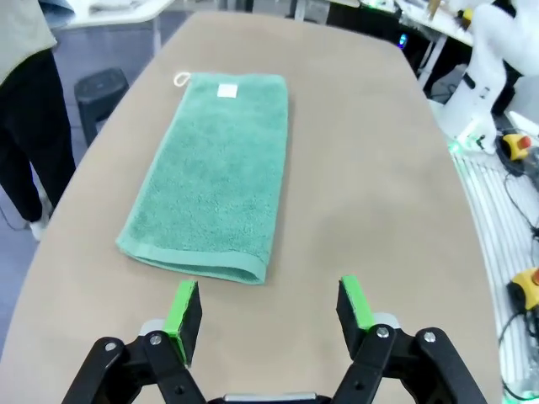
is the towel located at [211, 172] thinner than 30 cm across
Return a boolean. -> True
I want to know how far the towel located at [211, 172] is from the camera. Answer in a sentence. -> Looking through the camera, the towel located at [211, 172] is about 39.1 cm away.
